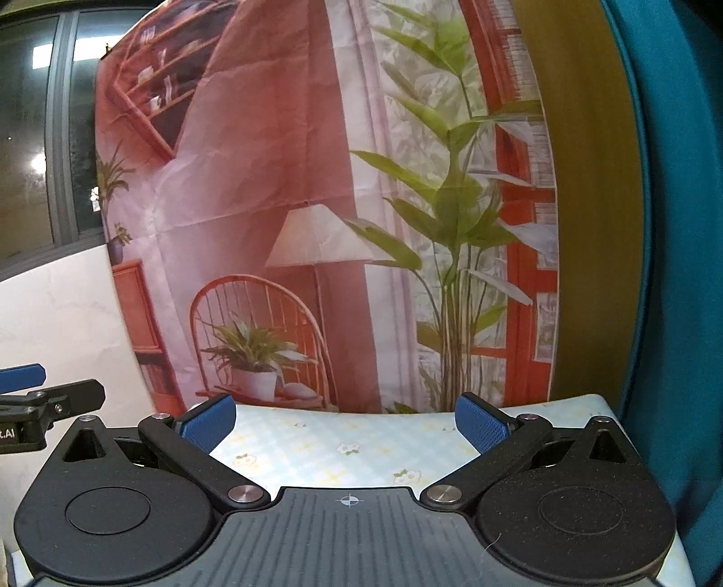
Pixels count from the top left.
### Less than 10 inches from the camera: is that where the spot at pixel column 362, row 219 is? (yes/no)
no

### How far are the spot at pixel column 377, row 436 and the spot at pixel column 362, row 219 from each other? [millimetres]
423 millimetres

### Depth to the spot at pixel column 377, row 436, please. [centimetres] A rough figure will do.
62 centimetres

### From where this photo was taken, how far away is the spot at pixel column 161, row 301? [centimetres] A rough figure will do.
88 centimetres

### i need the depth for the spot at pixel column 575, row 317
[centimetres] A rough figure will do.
58 centimetres

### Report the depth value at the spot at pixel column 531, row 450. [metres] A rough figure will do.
0.07 metres

